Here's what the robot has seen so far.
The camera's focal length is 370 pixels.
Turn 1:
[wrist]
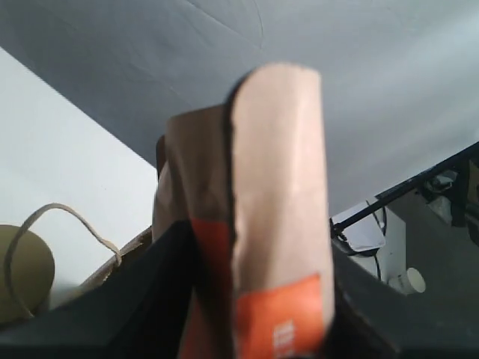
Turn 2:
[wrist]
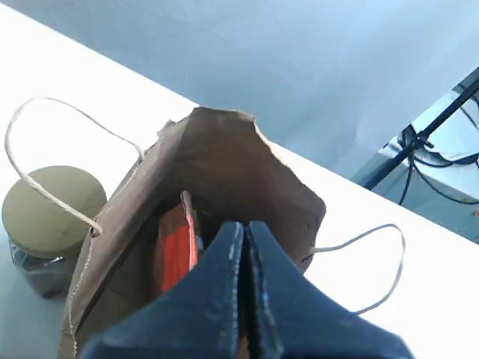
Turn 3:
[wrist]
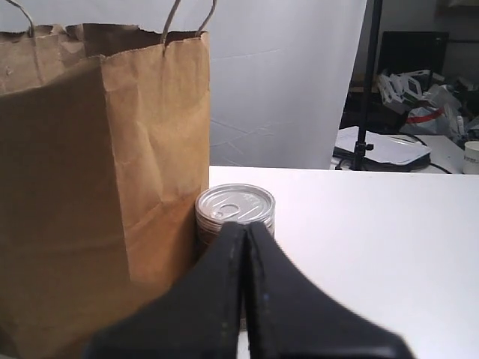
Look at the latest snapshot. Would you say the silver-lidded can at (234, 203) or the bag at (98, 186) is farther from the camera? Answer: The farther one is the silver-lidded can.
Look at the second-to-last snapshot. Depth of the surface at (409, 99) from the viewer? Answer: 84.6 cm, roughly.
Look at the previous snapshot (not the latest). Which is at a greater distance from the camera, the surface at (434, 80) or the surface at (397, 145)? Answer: The surface at (397, 145), I'd say.
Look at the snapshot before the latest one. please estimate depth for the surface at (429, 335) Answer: 58.3 cm.
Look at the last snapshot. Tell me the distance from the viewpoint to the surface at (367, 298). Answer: Roughly 40.6 cm.
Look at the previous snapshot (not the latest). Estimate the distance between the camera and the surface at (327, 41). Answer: Somewhere near 88.5 cm.
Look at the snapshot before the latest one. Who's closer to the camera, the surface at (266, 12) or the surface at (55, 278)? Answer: The surface at (55, 278) is closer to the camera.
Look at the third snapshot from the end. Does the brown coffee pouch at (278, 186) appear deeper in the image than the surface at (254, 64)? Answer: no
